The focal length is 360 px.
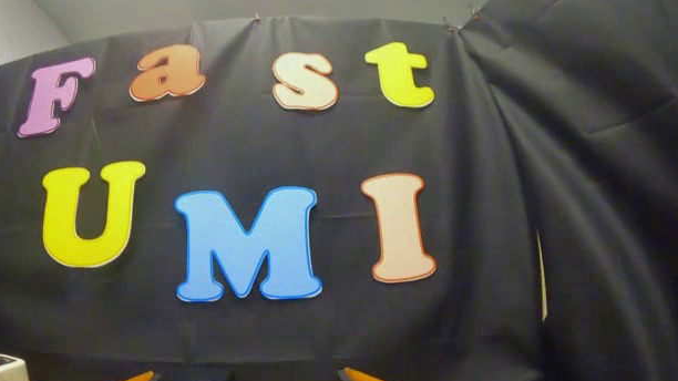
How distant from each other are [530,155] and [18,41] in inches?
122.31

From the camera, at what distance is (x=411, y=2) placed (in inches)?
98.53

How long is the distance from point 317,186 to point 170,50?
0.712m

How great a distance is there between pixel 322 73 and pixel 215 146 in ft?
1.369

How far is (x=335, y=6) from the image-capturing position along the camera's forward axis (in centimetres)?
253.7

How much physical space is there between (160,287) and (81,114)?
66.9 centimetres

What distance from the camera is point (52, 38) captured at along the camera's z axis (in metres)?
1.976

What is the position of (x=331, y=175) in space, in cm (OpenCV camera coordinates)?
(-1.7, -4.3, 91.0)

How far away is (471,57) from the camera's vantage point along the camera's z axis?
1135 mm

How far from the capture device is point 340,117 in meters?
0.979

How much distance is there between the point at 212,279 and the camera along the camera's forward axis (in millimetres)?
768

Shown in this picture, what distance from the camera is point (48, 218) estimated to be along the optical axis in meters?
0.739

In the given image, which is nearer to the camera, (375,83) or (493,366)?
(493,366)

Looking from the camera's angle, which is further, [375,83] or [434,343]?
[375,83]

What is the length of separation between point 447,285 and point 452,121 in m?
0.540

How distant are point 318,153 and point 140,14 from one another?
247.5cm

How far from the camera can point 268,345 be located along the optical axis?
742 millimetres

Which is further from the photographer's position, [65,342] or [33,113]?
[33,113]

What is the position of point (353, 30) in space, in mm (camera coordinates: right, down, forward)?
(86, -629, 1128)

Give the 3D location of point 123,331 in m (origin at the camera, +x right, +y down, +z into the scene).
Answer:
(-0.515, 0.394, 0.686)

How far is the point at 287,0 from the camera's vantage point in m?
2.450
